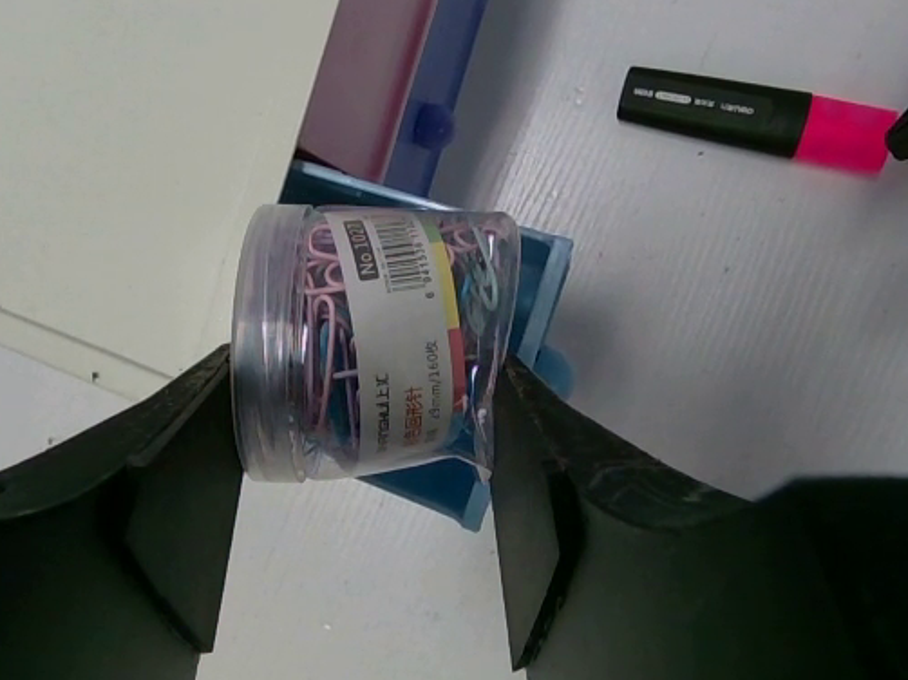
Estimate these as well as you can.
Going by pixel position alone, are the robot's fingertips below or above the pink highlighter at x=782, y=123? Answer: Below.
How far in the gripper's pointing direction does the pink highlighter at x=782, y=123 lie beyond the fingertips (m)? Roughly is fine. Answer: About 0.15 metres.
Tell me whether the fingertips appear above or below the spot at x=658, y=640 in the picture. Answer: Above.
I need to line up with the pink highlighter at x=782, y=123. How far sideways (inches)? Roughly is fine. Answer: Right by 6 inches.
